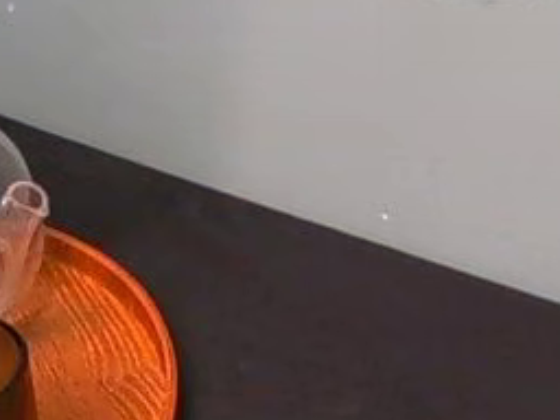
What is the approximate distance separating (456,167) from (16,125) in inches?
12.87

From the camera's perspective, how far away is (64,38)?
590 mm

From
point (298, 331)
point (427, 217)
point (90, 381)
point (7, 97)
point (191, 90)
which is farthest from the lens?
point (7, 97)

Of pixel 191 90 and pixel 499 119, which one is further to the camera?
pixel 191 90

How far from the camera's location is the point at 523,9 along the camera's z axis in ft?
1.308

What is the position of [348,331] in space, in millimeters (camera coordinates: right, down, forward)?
(32, 57, 399)

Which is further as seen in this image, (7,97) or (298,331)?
(7,97)

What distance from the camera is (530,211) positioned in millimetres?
429

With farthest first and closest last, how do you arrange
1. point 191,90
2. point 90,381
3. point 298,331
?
point 191,90, point 298,331, point 90,381

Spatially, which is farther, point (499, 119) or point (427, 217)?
point (427, 217)

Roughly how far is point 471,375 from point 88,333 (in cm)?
16.8

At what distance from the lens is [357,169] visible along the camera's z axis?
484 mm

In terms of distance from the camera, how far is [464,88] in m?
0.429

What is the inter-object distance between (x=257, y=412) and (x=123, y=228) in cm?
17.8

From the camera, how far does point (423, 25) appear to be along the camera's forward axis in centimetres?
43.2

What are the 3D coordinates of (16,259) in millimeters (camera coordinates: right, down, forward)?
(-97, 19, 343)

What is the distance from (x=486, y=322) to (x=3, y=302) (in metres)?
0.213

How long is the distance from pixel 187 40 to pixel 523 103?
21.1 cm

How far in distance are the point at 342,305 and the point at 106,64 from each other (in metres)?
0.248

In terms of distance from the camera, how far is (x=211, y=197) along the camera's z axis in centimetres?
53.0

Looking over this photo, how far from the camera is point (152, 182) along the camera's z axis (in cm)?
54.9

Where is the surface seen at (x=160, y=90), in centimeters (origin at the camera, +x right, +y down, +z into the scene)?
(-7.1, -7.2, 55.4)

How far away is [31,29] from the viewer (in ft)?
1.989
